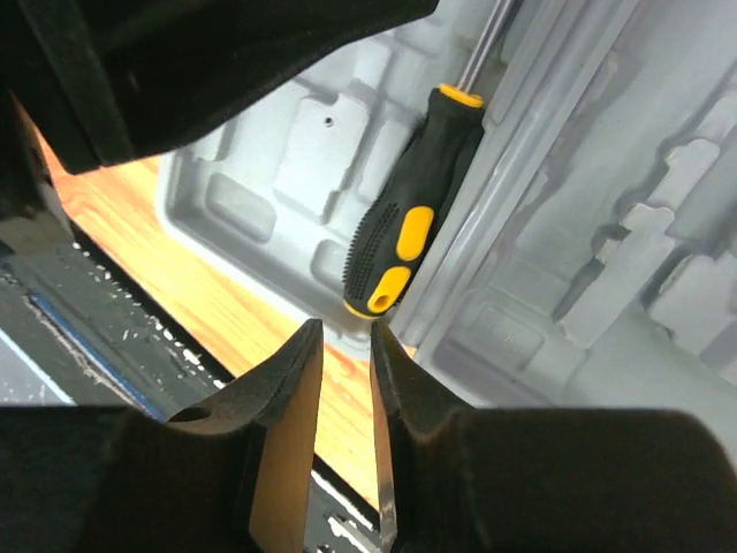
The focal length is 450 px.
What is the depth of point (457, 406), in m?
0.08
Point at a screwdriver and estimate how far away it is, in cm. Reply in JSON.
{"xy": [397, 229], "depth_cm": 14.6}
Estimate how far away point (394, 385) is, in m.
0.09
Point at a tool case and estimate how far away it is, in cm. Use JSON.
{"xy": [574, 282], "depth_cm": 14.7}
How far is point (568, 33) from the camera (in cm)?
11.9
